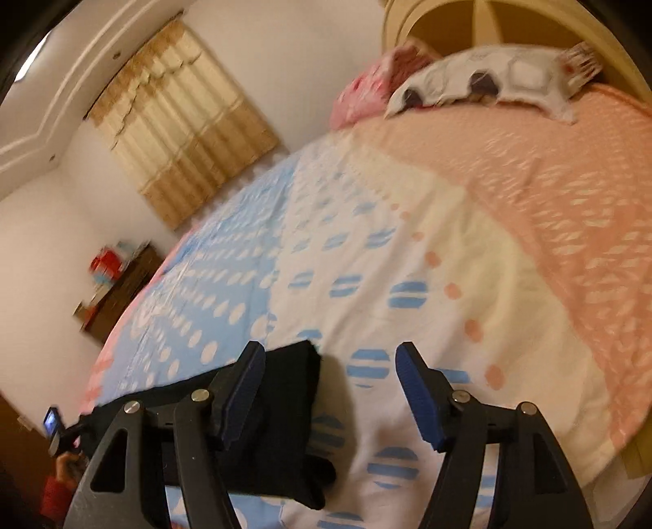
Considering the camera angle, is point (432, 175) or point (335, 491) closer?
point (335, 491)

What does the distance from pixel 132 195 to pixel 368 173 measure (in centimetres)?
288.0

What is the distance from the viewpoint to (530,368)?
0.290ft

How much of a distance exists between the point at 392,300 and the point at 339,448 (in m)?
0.10

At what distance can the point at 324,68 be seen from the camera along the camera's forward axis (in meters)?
1.62

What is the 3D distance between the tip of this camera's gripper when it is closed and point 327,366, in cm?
4.1

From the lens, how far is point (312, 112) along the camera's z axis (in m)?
1.87

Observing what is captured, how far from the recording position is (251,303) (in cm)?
28.1

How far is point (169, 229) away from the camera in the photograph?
227.6 cm

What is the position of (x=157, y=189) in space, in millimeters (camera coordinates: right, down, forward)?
(-1758, -928, 2009)

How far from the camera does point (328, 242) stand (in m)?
0.28

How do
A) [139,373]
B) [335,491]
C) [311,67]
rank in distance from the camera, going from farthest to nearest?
1. [311,67]
2. [139,373]
3. [335,491]

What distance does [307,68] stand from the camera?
1.60 meters

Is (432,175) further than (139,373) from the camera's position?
No

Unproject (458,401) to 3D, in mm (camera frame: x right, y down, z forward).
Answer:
(43, 41, 69)

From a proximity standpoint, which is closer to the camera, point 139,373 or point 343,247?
point 343,247

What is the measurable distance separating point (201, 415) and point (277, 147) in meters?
2.39

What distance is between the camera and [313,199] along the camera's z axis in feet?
1.41

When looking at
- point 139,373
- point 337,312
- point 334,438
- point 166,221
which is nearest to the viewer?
point 334,438

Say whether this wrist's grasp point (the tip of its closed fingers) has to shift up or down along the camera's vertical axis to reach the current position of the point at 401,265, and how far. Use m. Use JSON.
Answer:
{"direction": "up", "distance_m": 0.047}

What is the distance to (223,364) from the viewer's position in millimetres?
228

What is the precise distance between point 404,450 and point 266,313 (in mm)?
187

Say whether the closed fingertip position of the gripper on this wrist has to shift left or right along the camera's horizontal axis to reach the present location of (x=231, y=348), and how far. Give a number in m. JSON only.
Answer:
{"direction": "left", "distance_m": 0.102}

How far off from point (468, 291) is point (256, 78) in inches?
95.86

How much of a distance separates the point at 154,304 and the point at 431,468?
2.744 feet

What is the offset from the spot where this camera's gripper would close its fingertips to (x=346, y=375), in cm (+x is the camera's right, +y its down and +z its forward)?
(1.0, 2.4, 2.1)

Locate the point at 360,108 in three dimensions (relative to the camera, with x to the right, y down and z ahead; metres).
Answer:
(0.135, -0.735, 0.885)
